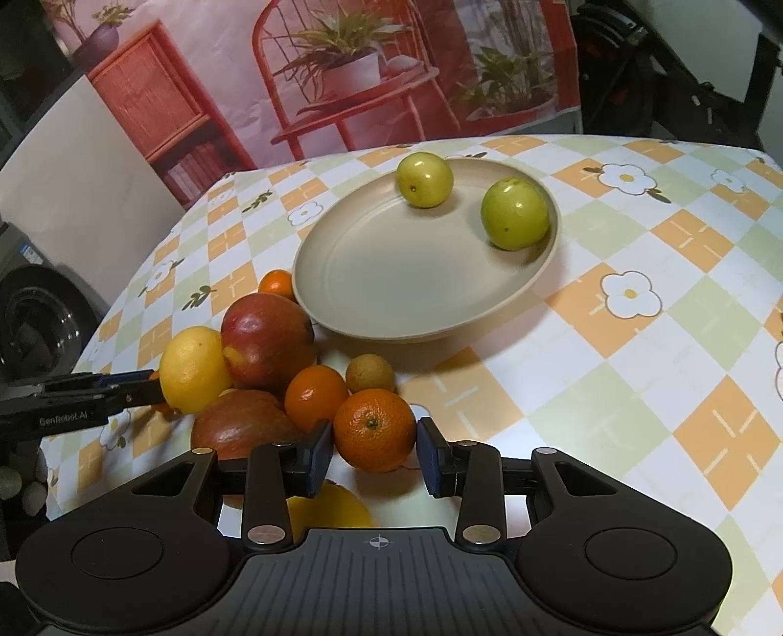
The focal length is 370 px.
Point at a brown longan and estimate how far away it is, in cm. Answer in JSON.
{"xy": [370, 373], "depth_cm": 19.2}
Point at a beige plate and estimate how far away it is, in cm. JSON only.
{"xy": [392, 274], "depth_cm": 26.1}
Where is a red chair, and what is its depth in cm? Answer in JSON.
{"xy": [345, 102], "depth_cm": 74.6}
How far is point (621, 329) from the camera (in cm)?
17.4
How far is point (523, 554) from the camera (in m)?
0.048
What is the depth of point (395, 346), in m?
0.227
